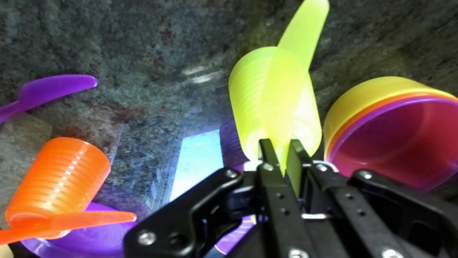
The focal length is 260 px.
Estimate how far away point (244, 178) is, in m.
0.125
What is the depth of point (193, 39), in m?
0.221
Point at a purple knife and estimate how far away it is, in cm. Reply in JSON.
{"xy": [50, 88], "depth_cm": 24.8}
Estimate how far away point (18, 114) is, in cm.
27.0
